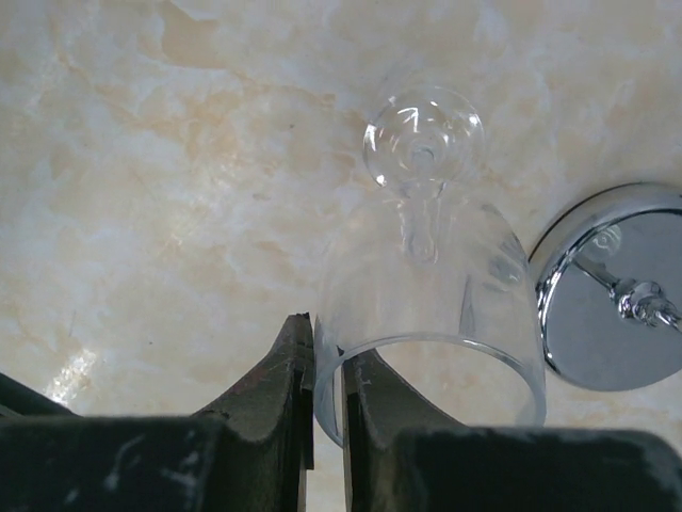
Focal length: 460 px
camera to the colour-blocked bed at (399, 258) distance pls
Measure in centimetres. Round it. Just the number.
colour-blocked bed not visible
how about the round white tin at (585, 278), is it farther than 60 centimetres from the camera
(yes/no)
not found
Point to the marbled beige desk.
(48, 160)
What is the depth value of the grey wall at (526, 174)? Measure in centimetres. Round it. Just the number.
grey wall not found
